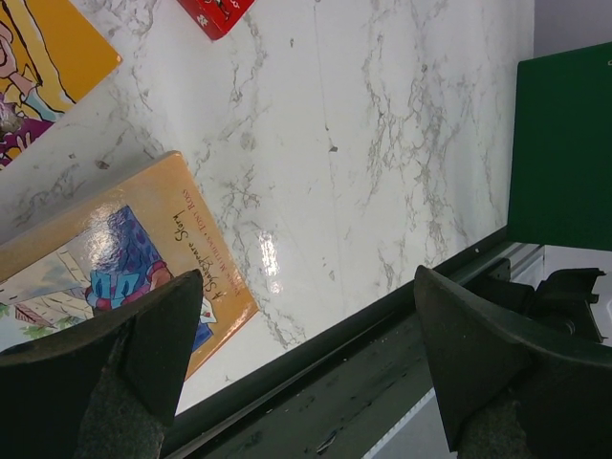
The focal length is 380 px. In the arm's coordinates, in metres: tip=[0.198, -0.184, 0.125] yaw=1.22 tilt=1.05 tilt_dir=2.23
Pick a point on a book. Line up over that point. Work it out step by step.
Book: at (147, 229)
Spot straight below the gripper: (193, 255)
Offset right in the image ≈ -0.027 m
Offset up in the image ≈ 0.017 m
Image right, in the arm's axes = (cos(yaw), sin(yaw)) = (cos(1.22), sin(1.22)) = (0.344, 0.939)
Image up, in the arm's axes = (-sin(yaw), cos(yaw)) = (-0.939, 0.344)
Move = offset right × image right + offset up × image up = -0.027 × (0.344, 0.939) + 0.017 × (-0.939, 0.344) = (-0.025, -0.020) m
Goal = tip + move = (0.198, -0.184) + (-0.025, -0.020) = (0.173, -0.204) m
Length of the move = √((-0.025)² + (-0.020)²) = 0.032 m
Lined up before moving (within 0.02 m)? 0.032 ≥ 0.02, so no
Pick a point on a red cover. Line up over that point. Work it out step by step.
Red cover: at (215, 16)
Spot straight below the gripper: (193, 255)
Offset right in the image ≈ 0.012 m
Offset up in the image ≈ 0.141 m
Image right, in the arm's axes = (cos(yaw), sin(yaw)) = (cos(1.22), sin(1.22)) = (0.344, 0.939)
Image up, in the arm's axes = (-sin(yaw), cos(yaw)) = (-0.939, 0.344)
Move = offset right × image right + offset up × image up = 0.012 × (0.344, 0.939) + 0.141 × (-0.939, 0.344) = (-0.128, 0.060) m
Goal = tip + move = (0.198, -0.184) + (-0.128, 0.060) = (0.070, -0.124) m
Length of the move = √((-0.128)² + 0.060²) = 0.141 m
Lined up before moving (within 0.02 m)? 0.141 ≥ 0.02, so no
